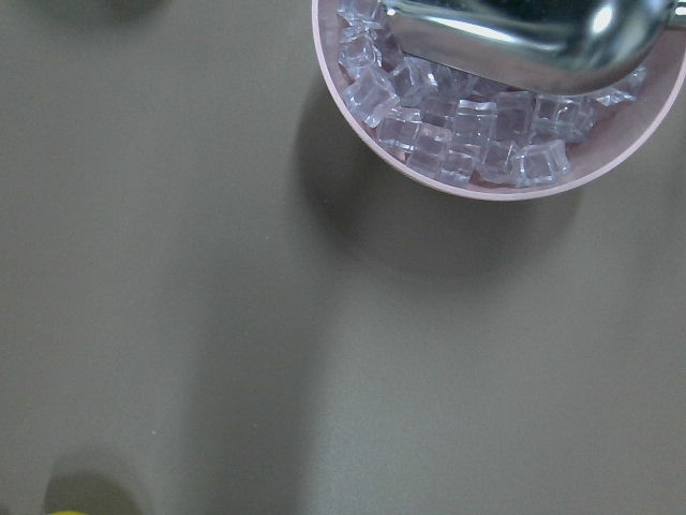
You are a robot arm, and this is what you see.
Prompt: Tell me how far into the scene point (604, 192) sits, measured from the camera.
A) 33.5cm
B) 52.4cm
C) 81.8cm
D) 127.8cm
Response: A) 33.5cm

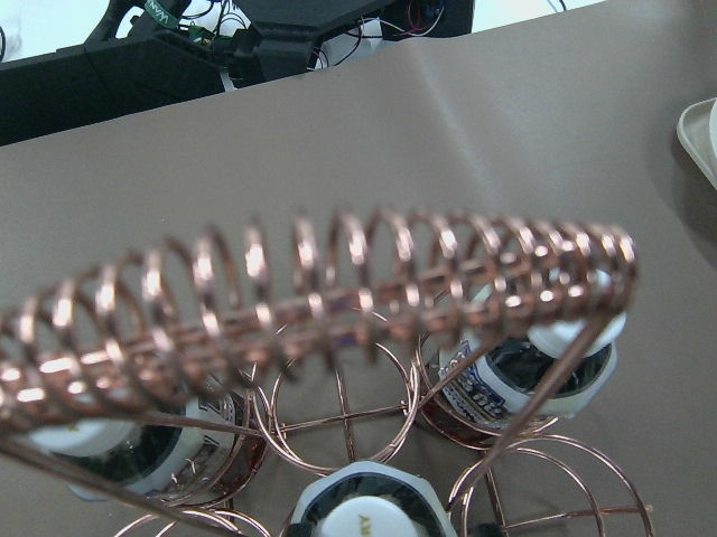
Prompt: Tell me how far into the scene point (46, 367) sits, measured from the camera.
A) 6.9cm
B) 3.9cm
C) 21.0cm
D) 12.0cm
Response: A) 6.9cm

